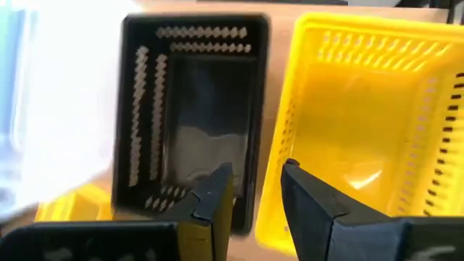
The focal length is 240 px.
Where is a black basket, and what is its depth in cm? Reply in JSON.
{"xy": [193, 59], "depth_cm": 22.8}
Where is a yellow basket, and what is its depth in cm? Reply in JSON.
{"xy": [370, 127], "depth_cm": 19.0}
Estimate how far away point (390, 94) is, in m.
0.185
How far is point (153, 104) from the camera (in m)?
0.217
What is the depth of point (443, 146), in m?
0.160
